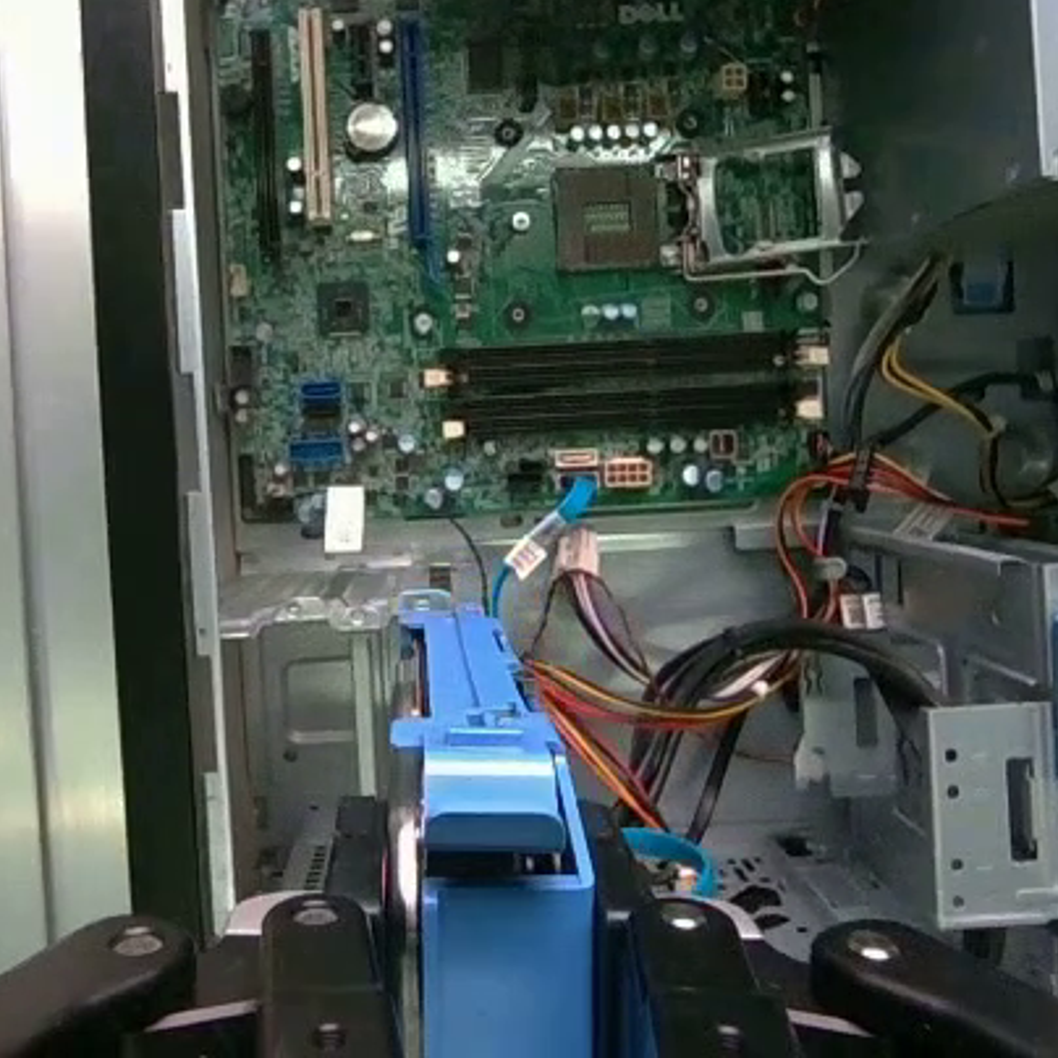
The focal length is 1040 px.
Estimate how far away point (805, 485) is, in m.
0.41
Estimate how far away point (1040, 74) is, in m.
0.28
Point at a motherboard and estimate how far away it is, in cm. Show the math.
Position in the image: (532, 205)
Edge pixels: (224, 230), (842, 209)
Apparent span = sqrt((842 - 224)^2 + (230 - 209)^2) = 618 px
Actual span: about 24.5 cm
Distance from the camera = focal length * actual span / apparent span = 1040 * 24.5 / 618 = 41.2 cm
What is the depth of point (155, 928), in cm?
10.7
